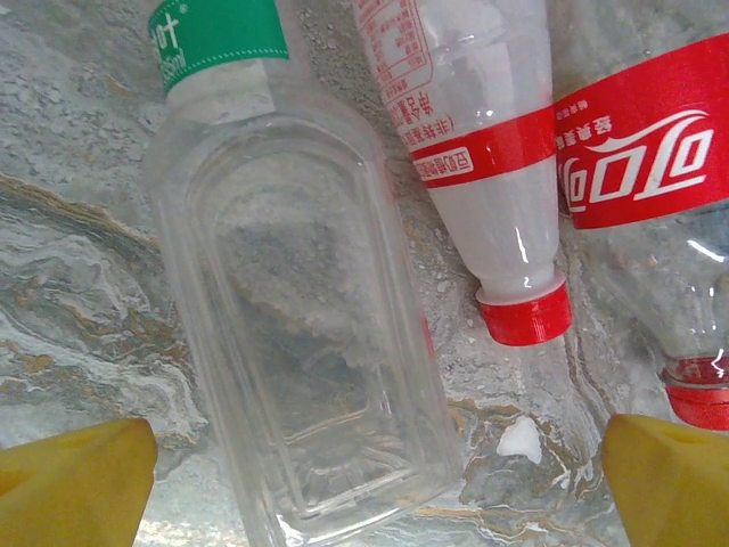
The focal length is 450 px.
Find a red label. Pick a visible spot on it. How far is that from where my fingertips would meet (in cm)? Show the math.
Where the fingertips would meet: at (376, 442), depth: about 9.3 cm
Red label: at (644, 133), depth: about 13.2 cm
Ahead = object depth - fingertip depth = 13.2 - 9.3 = 3.9 cm
Right of the fingertips: about 8.1 cm
Down from the fingertips: about -7.7 cm
Total distance = sqrt(ahead^2 + right^2 + down^2) = sqrt(3.9^2 + 8.1^2 + (-7.7)^2) = 11.8 cm
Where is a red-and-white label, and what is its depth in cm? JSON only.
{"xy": [449, 156], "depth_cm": 13.2}
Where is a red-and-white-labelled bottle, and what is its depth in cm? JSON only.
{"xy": [461, 67], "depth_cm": 12.1}
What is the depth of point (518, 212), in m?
0.137
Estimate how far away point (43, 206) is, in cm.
13.5
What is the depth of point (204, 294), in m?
0.147
